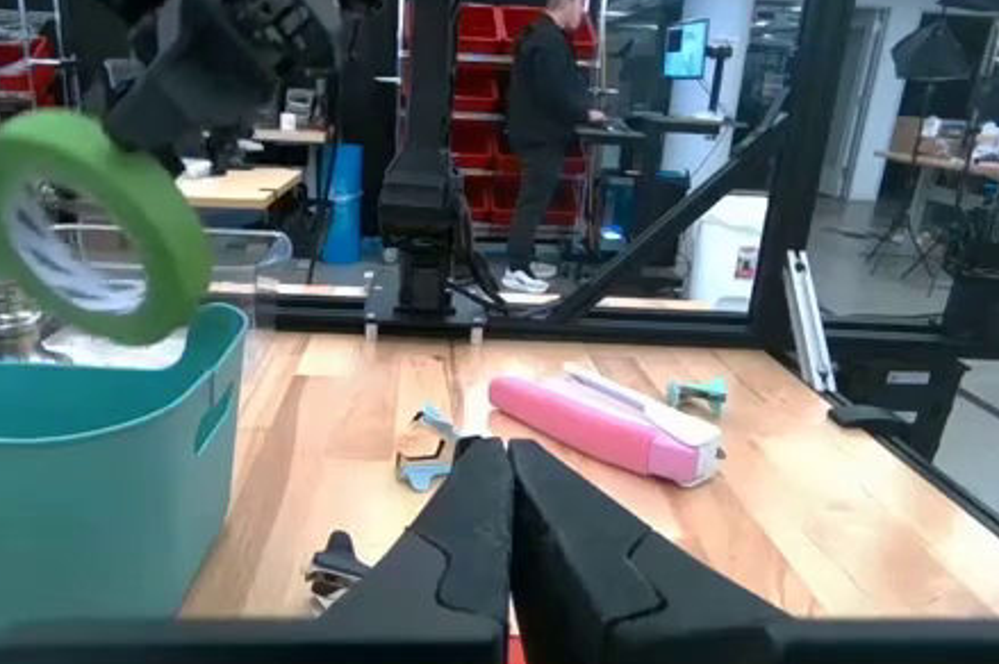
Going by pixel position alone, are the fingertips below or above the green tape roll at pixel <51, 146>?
below

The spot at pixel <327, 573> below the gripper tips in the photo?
yes

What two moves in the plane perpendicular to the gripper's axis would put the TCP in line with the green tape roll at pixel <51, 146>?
18.4 cm left; 3.0 cm up

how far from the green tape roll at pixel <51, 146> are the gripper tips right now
30.2 cm

